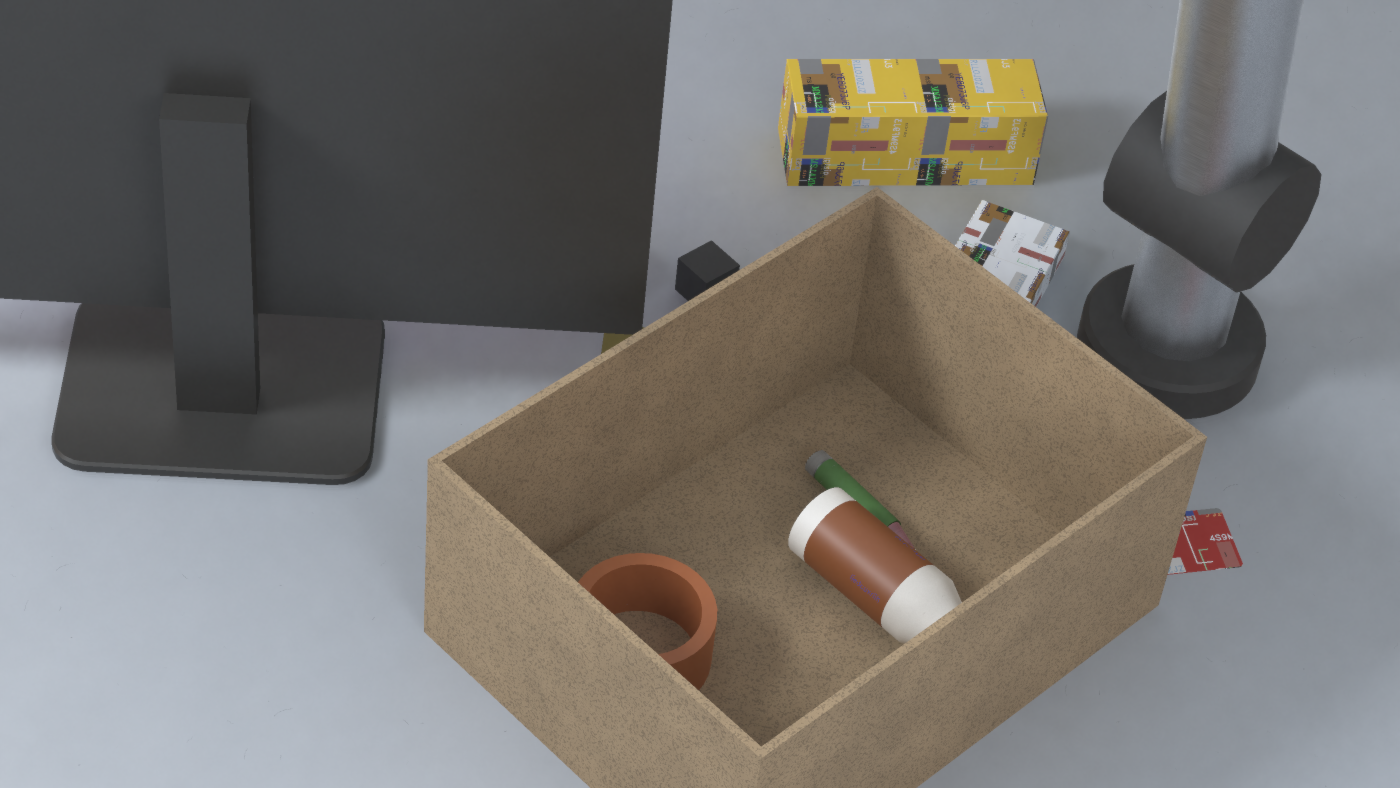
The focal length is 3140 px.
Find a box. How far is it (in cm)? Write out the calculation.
Position in the image: (911, 122)
Opposite edges: (779, 122), (1046, 122)
Size in pixels = 1046 - 779 = 267 px
Real size: about 20.2 cm
Distance from the camera = focal length * real size / size in pixels = 3140 * 20.2 / 267 = 237.6 cm
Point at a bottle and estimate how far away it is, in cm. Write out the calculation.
Position in the image: (871, 565)
Opposite edges: (847, 597), (898, 536)
Size in pixels = sqrt((898 - 847)^2 + (597 - 536)^2) = 80 px
Real size: about 5.2 cm
Distance from the camera = focal length * real size / size in pixels = 3140 * 5.2 / 80 = 204.1 cm
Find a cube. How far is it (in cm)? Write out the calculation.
Position in the image: (703, 269)
Opposite edges: (675, 284), (726, 253)
Size in pixels = sqrt((726 - 675)^2 + (284 - 253)^2) = 60 px
Real size: about 4.3 cm
Distance from the camera = focal length * real size / size in pixels = 3140 * 4.3 / 60 = 225.0 cm
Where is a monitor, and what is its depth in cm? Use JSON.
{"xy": [311, 205], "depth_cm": 207.6}
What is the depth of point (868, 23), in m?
2.54
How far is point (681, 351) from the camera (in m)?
2.09
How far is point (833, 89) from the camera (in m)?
2.37
